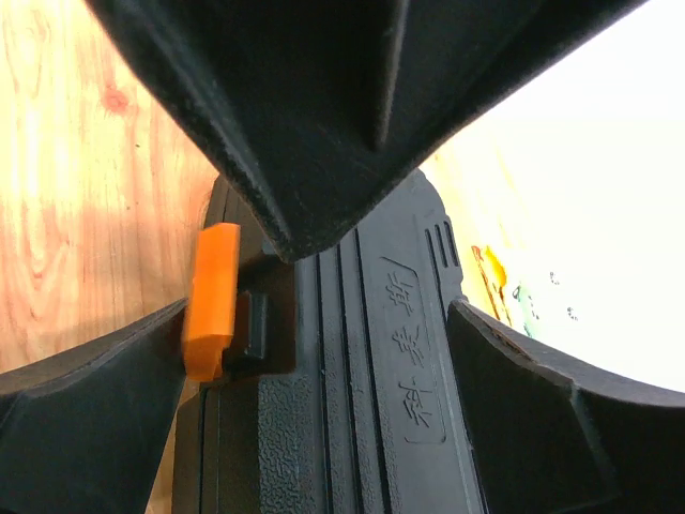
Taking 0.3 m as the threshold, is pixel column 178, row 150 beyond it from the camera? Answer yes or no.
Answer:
no
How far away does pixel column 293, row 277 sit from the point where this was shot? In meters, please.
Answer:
0.143 m
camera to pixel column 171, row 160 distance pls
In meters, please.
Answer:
0.214 m
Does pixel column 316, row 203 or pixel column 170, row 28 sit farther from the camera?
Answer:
pixel column 316, row 203
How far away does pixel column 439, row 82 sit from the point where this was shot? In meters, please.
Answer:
0.060 m
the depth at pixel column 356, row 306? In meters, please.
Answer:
0.163 m
